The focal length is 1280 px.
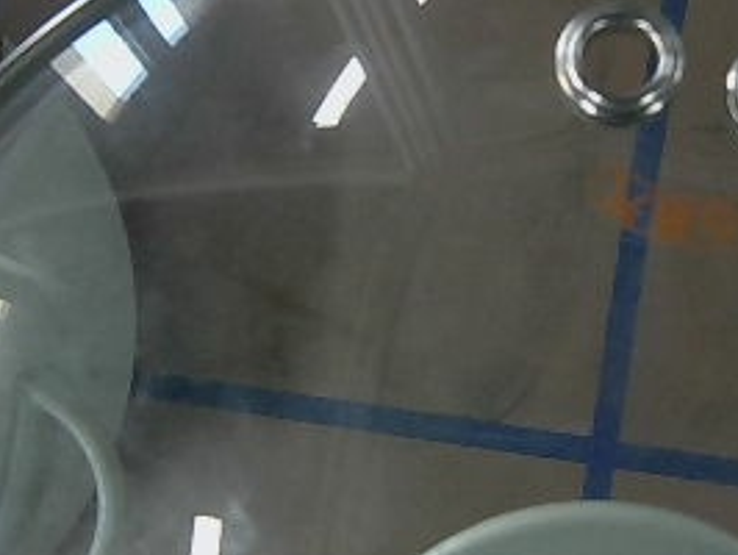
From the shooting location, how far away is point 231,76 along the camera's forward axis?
20.4 centimetres

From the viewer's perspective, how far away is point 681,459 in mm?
384

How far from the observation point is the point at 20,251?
0.208m

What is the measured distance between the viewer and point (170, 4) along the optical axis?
0.640 feet

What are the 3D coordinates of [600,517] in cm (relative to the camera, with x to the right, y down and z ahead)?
(2.7, 2.9, 15.1)

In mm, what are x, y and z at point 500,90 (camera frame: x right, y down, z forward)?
(22, -31, 212)

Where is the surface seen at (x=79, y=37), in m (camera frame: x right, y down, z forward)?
(-0.043, -0.036, 0.196)

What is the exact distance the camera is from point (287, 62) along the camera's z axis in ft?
0.671

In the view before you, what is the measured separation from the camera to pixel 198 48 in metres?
0.200

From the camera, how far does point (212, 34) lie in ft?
0.654

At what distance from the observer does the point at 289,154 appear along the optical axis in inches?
8.54

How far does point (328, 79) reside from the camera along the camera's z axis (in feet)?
0.682
